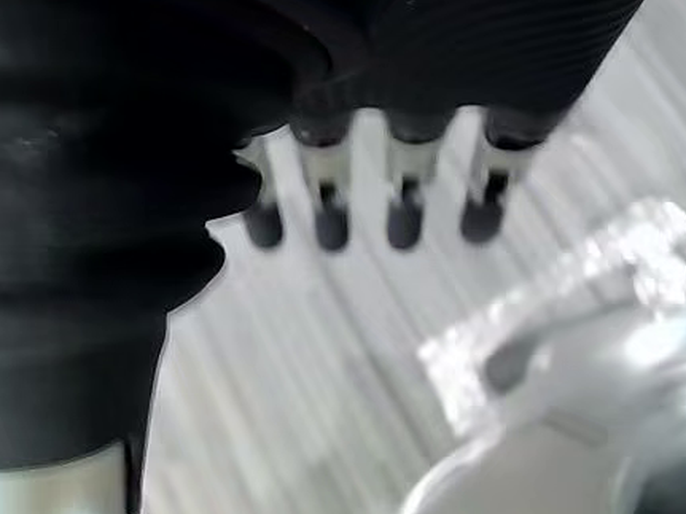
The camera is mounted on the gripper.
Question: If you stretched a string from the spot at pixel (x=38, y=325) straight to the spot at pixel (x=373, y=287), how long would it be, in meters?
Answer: 0.589

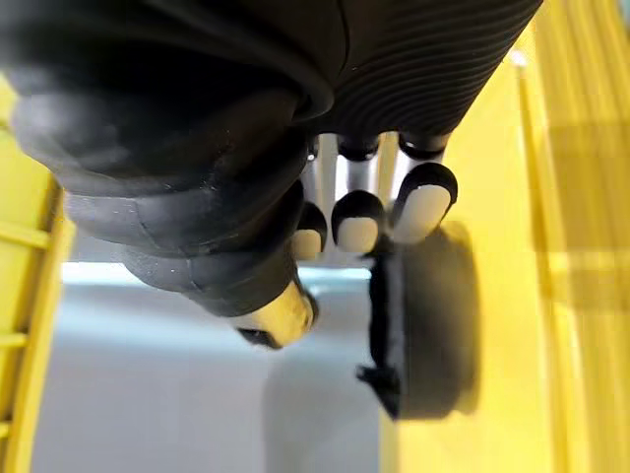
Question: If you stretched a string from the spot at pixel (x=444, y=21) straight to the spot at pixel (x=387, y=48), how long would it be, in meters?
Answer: 0.012

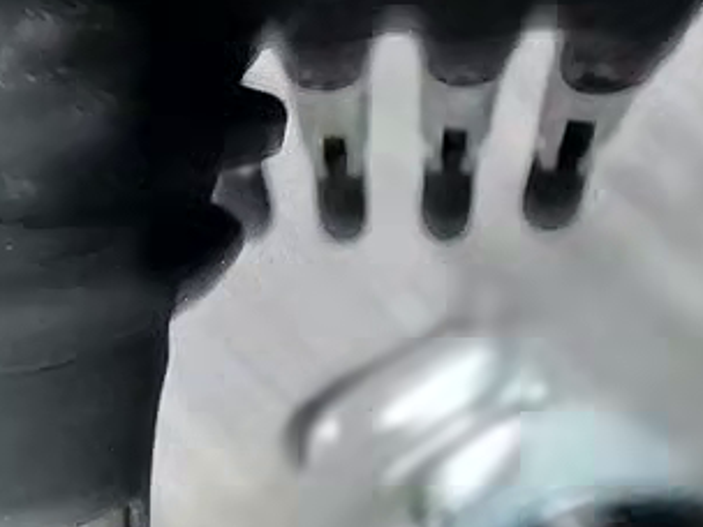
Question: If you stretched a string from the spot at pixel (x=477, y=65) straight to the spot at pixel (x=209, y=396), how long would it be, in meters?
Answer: 0.532

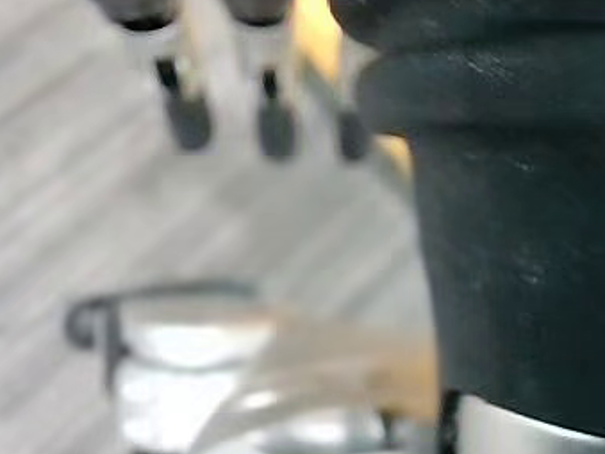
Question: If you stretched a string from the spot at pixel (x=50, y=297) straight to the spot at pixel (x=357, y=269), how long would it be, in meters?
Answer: 0.318

